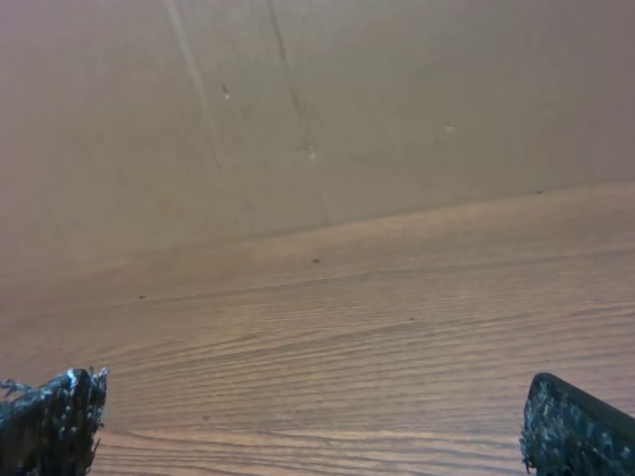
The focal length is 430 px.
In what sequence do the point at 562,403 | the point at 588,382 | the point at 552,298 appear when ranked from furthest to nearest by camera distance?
1. the point at 552,298
2. the point at 588,382
3. the point at 562,403

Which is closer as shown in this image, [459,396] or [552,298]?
[459,396]

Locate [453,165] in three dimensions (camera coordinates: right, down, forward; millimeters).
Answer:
(184, -98, 582)

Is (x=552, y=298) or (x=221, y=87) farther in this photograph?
(x=221, y=87)

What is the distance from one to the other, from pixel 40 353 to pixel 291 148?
427 mm

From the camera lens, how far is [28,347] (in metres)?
0.569

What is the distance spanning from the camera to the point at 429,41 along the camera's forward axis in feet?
1.713

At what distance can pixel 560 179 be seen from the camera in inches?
21.92

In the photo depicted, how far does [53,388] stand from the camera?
0.079 m

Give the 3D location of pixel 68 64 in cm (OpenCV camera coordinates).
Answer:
(-37.7, -26.3, 64.4)

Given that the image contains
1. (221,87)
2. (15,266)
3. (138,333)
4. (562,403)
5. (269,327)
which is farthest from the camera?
(15,266)

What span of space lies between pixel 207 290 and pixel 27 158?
44.4 cm

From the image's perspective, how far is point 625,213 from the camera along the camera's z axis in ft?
1.534

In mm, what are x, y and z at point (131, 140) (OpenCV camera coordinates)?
(-294, -154, 677)

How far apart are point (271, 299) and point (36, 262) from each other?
1.994 ft

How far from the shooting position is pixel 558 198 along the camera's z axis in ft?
1.771

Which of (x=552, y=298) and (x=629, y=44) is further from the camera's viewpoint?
(x=629, y=44)

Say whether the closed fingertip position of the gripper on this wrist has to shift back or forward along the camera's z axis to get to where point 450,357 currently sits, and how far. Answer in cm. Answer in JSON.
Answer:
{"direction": "forward", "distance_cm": 25.5}

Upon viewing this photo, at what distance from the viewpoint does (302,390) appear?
1.187 ft

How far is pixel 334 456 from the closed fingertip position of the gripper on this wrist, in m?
0.234

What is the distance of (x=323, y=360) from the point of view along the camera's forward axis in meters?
0.388

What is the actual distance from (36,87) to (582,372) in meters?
0.806

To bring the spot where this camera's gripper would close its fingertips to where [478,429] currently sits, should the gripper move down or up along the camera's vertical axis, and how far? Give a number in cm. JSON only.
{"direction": "down", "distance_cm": 9.3}

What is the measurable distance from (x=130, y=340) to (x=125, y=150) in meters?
0.328

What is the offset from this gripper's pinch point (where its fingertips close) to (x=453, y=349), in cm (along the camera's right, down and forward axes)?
(11.3, 5.9, 26.2)

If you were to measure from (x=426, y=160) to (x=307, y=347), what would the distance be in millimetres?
317

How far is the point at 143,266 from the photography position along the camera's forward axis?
28.17 inches
